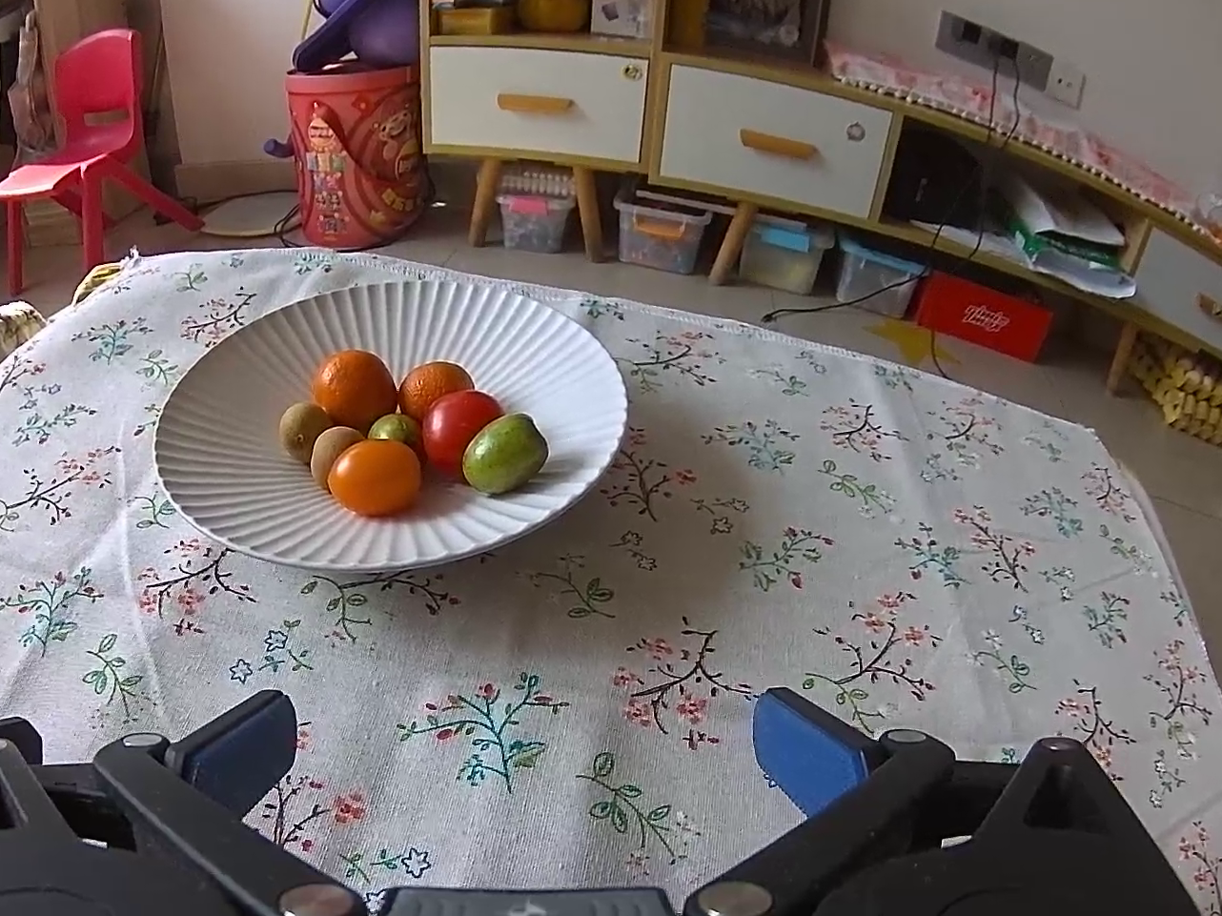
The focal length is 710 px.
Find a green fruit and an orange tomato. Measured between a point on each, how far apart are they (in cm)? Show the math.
Green fruit: at (506, 456), depth ≈ 26.5 cm
Orange tomato: at (378, 478), depth ≈ 27.0 cm
Offset across the image ≈ 5.0 cm
Depth offset = 27.0 - 26.5 = 0.5 cm
Straight-line distance = √(offset across the image² + depth offset²) = √(5.0² + 0.5²) = 5.0 cm
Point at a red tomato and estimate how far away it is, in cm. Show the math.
Pixel: (463, 413)
Opposite edges: (431, 463), (478, 391)
Span in pixels = √((478 - 431)² + (463 - 391)²) = 86 px
Actual span ≈ 3.6 cm
Depth = focal length × actual span / span in pixels = 710 × 3.6 / 86 = 29.7 cm
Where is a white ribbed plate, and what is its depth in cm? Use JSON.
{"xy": [220, 460], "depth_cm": 28.7}
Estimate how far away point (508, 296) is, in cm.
35.9
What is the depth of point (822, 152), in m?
0.92
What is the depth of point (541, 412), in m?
0.32
